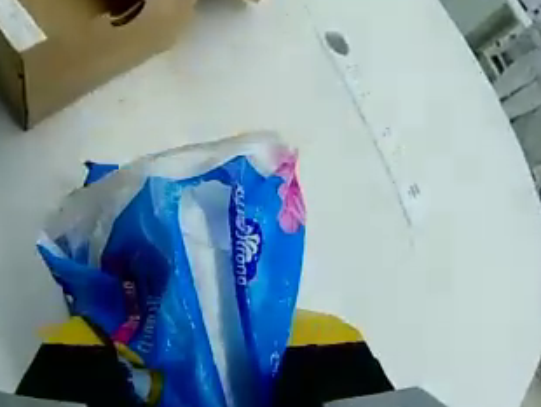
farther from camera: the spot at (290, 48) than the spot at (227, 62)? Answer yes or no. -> Yes.
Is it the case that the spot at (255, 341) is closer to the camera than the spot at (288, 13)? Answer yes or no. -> Yes.
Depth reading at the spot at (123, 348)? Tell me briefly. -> Looks like 7.8 centimeters.
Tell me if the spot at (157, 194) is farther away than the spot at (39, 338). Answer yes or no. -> No.
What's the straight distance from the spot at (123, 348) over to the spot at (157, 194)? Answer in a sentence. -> It's about 3.9 centimeters.
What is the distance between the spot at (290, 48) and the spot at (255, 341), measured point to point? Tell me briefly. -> Estimated: 37.8 centimeters.
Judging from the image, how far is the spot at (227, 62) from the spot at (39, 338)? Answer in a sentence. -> They're about 29.1 centimeters apart.
